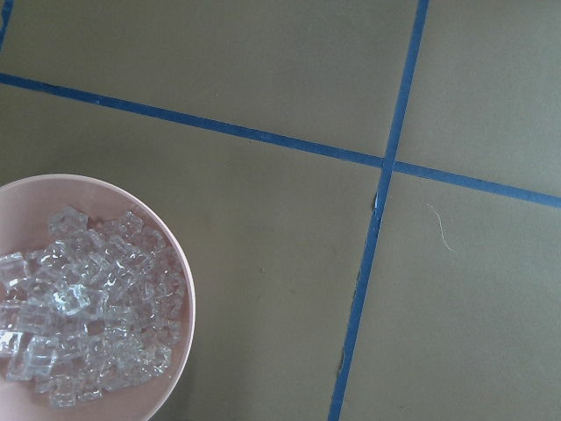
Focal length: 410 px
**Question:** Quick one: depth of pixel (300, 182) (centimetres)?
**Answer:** 39.3

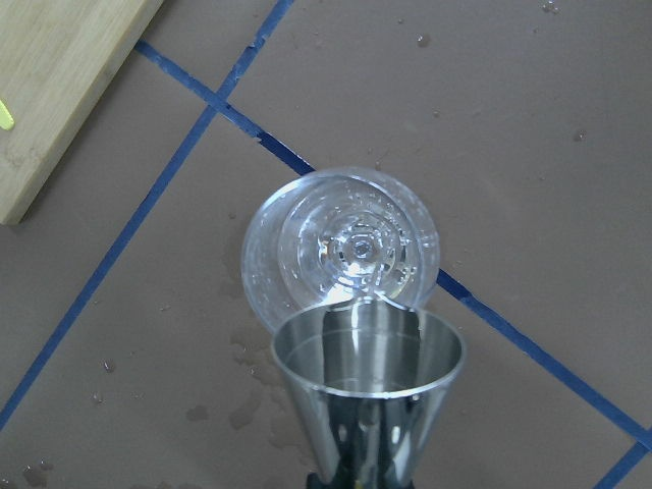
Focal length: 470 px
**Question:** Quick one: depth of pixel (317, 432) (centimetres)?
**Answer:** 17.3

